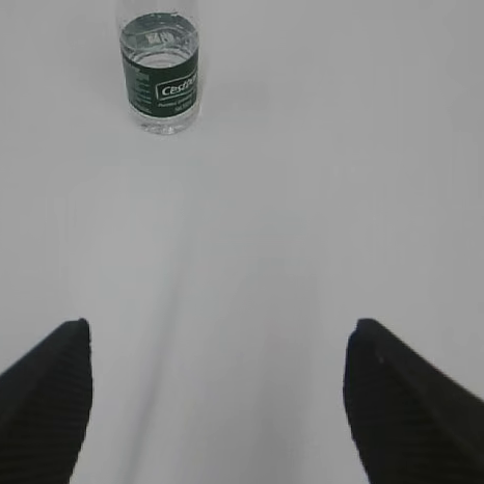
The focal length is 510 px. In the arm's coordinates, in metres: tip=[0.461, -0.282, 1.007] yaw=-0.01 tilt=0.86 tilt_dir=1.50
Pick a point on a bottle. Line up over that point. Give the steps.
Bottle: pixel (159, 76)
Going straight down, the gripper lands at: (187, 419)
Error right in the picture ≈ -0.024 m
Error up in the picture ≈ 0.241 m
Picture right, in the arm's axes = (cos(yaw), sin(yaw)) = (cos(-0.01), sin(-0.01)) = (1.000, -0.010)
Picture up, in the arm's axes = (-sin(yaw), cos(yaw)) = (0.010, 1.000)
Move = error right * picture right + error up * picture up = -0.024 * (1.000, -0.010) + 0.241 * (0.010, 1.000) = (-0.022, 0.241) m
New position = tip + move = (0.461, -0.282) + (-0.022, 0.241) = (0.439, -0.041) m
Distance to move = sqrt((-0.022)^2 + 0.241^2) = 0.242 m
Already lined up (within 0.02 m)? 0.242 >= 0.02, so no
